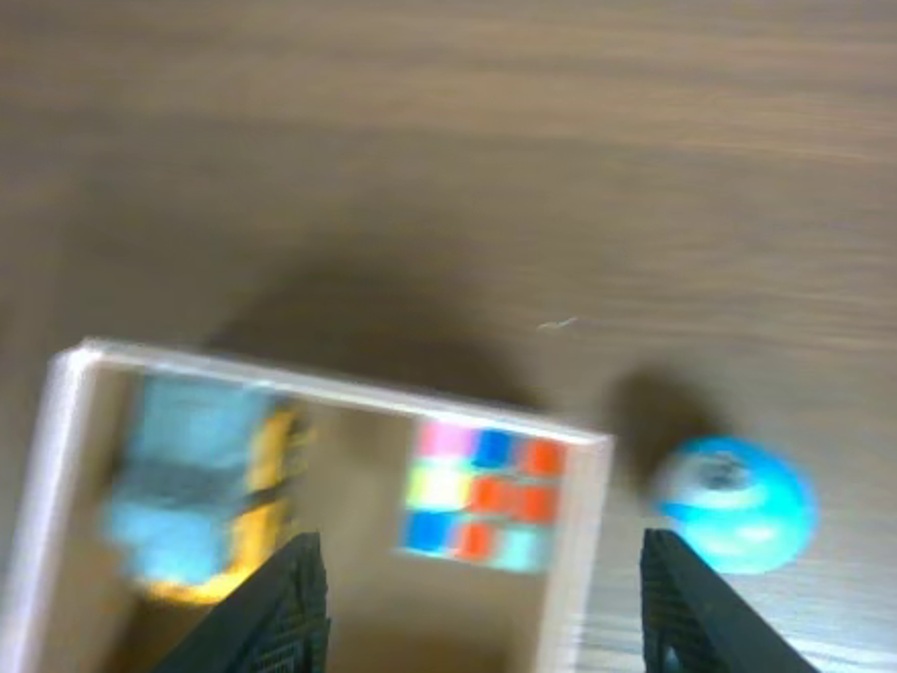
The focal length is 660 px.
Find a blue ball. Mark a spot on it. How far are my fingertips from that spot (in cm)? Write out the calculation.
Where the fingertips would meet: at (463, 569), depth: about 9.5 cm
Blue ball: at (736, 498), depth: about 27.0 cm
Forward = object depth - fingertip depth = 27.0 - 9.5 = 17.5 cm
Right of the fingertips: about 11.2 cm
Down from the fingertips: about 3.6 cm
Distance = sqrt(forward^2 + right^2 + down^2) = sqrt(17.5^2 + 11.2^2 + 3.6^2) = 21.1 cm
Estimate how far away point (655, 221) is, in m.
0.335
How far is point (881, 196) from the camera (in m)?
0.336
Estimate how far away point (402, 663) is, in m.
0.320
